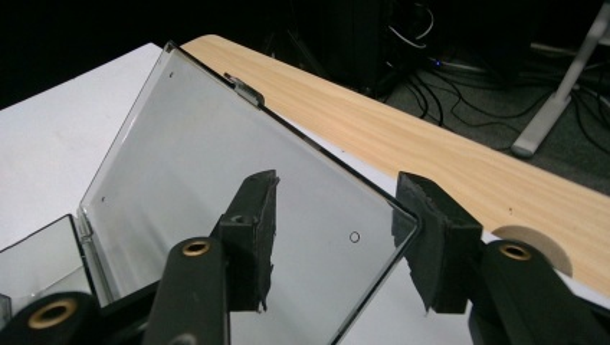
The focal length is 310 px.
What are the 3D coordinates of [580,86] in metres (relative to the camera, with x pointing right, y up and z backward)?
(1.160, 0.360, -1.306)

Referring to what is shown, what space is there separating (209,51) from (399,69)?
3.477 feet

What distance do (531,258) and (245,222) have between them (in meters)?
0.060

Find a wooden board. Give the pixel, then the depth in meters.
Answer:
[432, 135], 0.299 meters

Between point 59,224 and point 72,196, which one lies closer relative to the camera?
point 59,224

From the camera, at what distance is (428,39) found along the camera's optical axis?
1.394 meters

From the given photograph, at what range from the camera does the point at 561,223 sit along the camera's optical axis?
221mm

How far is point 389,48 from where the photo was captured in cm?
129.8

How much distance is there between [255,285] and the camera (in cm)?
7.0

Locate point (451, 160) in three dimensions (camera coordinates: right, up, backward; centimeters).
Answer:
(12.9, 1.1, -27.5)

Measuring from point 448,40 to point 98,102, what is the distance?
154.1 cm

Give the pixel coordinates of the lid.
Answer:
[216,178]

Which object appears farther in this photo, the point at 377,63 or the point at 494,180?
the point at 377,63

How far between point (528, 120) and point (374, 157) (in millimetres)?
1245

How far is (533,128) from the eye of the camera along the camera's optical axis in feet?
3.773

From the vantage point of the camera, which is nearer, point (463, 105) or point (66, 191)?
point (66, 191)

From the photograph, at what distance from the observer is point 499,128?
1207mm

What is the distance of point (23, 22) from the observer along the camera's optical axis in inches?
27.90

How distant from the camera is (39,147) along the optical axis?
342 mm
